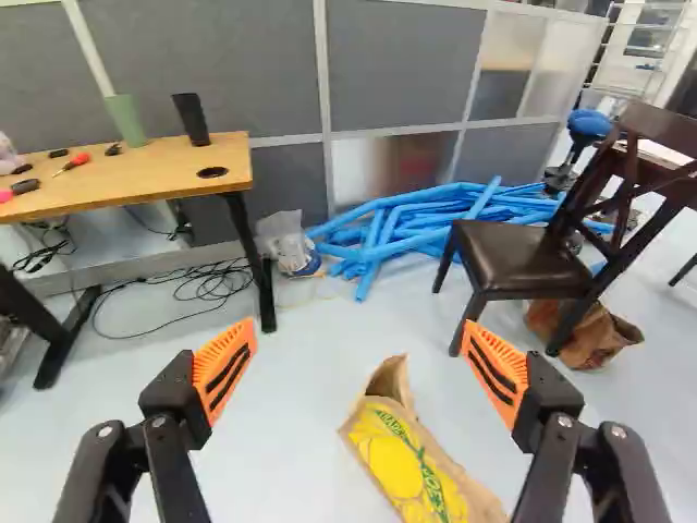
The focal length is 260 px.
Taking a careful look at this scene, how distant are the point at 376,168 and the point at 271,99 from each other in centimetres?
64.0

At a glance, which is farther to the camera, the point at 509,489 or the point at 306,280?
the point at 306,280

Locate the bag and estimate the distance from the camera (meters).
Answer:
(410,464), 0.682 meters

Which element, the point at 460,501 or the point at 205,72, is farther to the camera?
the point at 205,72

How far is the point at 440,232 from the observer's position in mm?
1404

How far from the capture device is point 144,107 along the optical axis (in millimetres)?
1036

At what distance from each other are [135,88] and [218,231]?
0.681m

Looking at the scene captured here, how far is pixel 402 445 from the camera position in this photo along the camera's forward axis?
0.692 m

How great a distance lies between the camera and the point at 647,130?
72.9cm

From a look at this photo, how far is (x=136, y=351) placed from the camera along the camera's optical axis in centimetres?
110.9

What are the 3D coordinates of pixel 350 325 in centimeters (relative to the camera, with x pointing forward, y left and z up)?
(123.1, 4.1, -25.1)

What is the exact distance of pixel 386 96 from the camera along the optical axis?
1313mm

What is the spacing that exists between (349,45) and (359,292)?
44.10 inches

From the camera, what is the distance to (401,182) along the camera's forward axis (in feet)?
5.419

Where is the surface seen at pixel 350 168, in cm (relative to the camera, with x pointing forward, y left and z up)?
(148.6, 5.0, 59.3)

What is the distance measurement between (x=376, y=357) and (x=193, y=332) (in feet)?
2.753

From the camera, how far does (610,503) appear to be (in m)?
0.084

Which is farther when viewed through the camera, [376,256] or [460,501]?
[376,256]
